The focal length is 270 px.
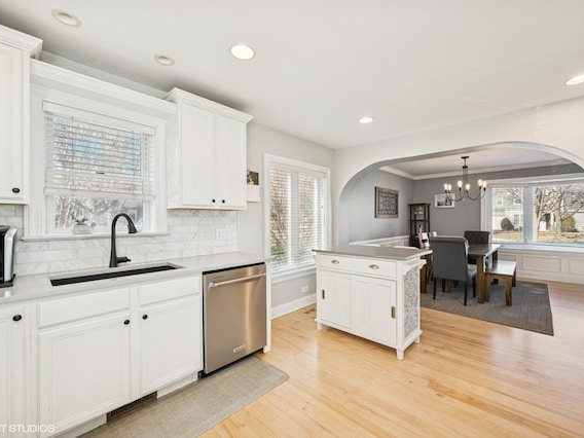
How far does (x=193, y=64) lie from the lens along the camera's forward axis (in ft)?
6.82

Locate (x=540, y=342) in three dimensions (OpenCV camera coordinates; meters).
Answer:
(2.54, 1.27, 2.67)

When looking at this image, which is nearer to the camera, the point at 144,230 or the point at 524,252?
the point at 144,230

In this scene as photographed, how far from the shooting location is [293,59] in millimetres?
1994

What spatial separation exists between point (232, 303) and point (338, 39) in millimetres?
2148

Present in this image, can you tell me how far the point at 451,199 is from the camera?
658 cm

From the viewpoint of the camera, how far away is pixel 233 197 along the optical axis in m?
2.67

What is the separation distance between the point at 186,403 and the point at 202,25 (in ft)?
8.27

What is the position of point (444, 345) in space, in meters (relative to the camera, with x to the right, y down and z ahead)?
(1.55, 1.28, 2.67)

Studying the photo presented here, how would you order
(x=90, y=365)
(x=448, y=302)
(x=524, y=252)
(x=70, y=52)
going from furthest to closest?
(x=524, y=252) → (x=448, y=302) → (x=70, y=52) → (x=90, y=365)

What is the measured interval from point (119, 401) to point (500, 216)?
293 inches

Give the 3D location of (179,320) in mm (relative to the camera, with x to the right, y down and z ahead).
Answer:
(-831, 751, 2005)

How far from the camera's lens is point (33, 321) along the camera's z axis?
1.47 m

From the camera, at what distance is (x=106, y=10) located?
1.55 meters

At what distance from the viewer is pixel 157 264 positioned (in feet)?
7.62

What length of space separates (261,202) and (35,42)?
2.26 m

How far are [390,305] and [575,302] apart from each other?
354cm

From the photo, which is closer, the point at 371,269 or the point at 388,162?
the point at 371,269

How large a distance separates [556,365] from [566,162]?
477cm

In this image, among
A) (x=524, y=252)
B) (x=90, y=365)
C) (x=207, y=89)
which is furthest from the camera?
(x=524, y=252)

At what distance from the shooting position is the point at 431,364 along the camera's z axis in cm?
235

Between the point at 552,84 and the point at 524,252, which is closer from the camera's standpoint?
the point at 552,84

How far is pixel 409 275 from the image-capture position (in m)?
2.61
